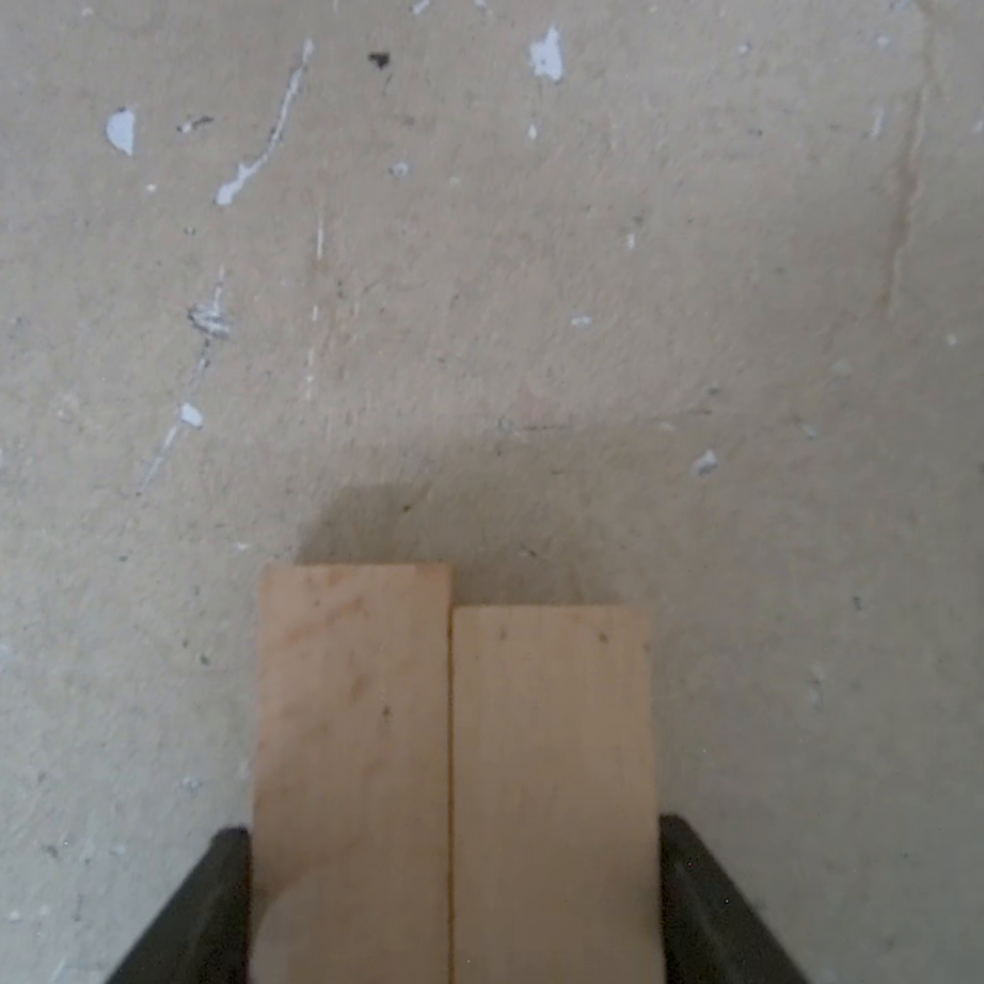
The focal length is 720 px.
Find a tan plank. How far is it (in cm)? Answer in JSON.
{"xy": [350, 958], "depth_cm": 8.4}
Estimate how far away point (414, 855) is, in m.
0.09
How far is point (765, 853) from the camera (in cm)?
9.8
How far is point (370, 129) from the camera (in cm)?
11.8
